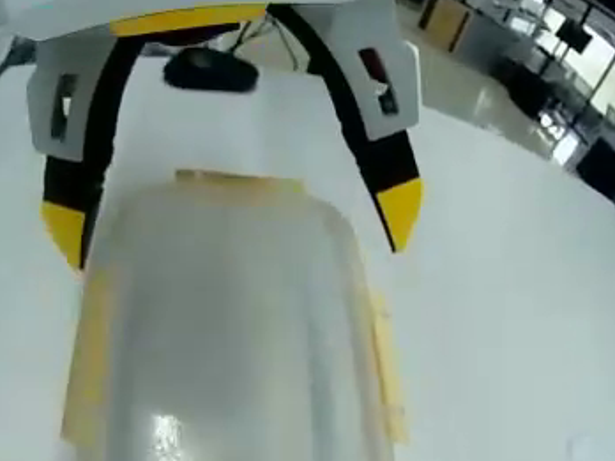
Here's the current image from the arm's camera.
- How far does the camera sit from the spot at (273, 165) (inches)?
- 12.3in
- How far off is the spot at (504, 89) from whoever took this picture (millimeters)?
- 3932mm
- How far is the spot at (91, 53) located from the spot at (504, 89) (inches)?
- 193.7in
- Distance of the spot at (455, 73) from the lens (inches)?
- 135.0in
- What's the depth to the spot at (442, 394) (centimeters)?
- 22.0cm
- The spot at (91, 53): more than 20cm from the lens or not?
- no
